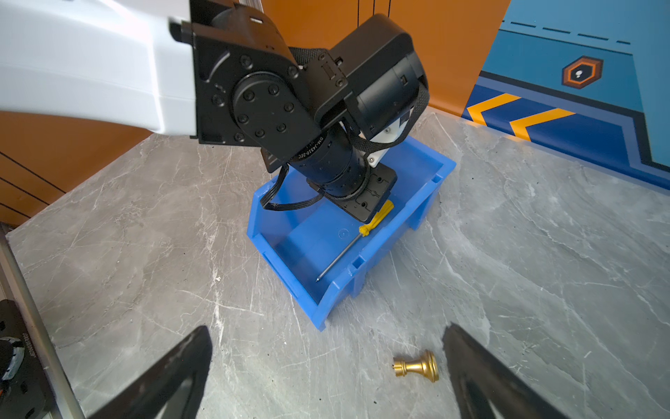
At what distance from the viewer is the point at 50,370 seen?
30.8 centimetres

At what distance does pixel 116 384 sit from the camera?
0.963 ft

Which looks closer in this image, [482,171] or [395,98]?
[395,98]

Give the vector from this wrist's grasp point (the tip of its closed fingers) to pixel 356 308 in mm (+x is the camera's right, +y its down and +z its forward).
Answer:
(40, 82, 220)

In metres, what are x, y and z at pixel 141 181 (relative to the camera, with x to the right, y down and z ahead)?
(-0.379, -0.039, 0.477)

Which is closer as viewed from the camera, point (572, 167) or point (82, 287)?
point (82, 287)

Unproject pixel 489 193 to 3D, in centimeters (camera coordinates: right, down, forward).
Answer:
(26.9, -1.4, 38.9)

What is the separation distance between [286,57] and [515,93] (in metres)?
0.492

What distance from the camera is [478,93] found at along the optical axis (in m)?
0.468

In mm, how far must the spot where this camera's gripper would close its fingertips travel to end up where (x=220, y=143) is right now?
114

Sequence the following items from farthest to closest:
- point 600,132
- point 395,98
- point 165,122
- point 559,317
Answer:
point 600,132
point 559,317
point 395,98
point 165,122

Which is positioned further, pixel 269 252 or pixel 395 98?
pixel 269 252

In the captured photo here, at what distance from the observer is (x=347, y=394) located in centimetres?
26.8

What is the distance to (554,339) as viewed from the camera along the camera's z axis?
277 mm

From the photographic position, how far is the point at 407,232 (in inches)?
14.37

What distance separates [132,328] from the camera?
328mm

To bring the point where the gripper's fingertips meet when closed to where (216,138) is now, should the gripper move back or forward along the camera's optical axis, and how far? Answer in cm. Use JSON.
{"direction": "forward", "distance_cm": 4.3}

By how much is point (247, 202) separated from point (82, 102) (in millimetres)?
324

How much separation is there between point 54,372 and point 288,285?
1.077 ft

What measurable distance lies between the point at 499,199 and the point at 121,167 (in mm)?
733

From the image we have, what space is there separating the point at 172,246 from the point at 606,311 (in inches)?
24.10

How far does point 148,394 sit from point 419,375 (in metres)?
0.294

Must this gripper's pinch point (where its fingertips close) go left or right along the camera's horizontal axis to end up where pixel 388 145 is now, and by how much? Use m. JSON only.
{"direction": "right", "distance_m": 0.055}

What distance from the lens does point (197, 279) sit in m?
0.357

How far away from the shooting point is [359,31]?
0.166 meters

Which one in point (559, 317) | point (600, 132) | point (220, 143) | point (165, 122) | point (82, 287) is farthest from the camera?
point (600, 132)

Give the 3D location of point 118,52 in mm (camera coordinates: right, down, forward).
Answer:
(-87, -58, 98)
